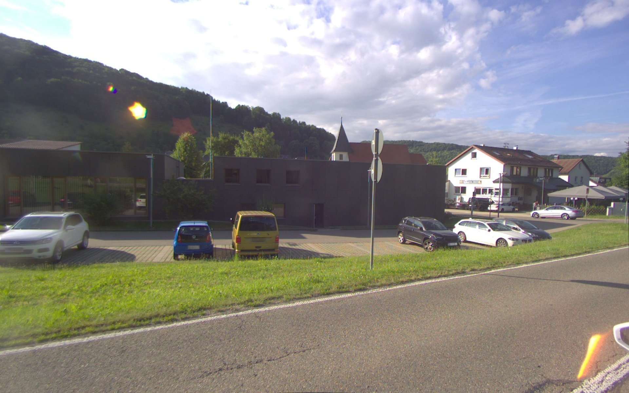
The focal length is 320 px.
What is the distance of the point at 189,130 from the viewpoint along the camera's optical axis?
53073mm

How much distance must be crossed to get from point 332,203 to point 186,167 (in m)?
31.5

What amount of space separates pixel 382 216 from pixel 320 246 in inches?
580

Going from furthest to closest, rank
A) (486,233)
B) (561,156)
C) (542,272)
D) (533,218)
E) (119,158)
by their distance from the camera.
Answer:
(561,156) → (533,218) → (119,158) → (486,233) → (542,272)

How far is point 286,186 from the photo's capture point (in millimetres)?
27578

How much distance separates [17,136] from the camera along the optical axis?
44692 mm

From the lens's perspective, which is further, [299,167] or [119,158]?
[299,167]

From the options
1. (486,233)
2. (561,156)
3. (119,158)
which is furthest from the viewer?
(561,156)

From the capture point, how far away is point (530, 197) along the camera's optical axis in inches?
2041

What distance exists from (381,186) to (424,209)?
5408mm

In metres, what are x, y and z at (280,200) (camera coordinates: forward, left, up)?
(27.69, 3.14, -0.16)

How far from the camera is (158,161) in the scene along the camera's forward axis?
24.5m

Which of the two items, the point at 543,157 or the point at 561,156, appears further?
the point at 561,156

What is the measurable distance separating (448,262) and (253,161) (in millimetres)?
21143

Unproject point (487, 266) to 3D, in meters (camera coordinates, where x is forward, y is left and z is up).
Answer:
(7.30, -3.86, -1.46)

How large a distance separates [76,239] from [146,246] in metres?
2.84

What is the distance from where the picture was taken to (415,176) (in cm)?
3123

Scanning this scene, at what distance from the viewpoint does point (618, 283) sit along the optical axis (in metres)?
5.94

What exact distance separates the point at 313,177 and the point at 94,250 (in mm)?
17370

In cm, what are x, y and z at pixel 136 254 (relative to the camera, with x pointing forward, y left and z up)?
(1352, 758, -226)

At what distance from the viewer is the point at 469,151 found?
54.8 m

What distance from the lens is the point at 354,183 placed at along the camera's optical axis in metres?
29.5

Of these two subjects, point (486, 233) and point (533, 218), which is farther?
point (533, 218)
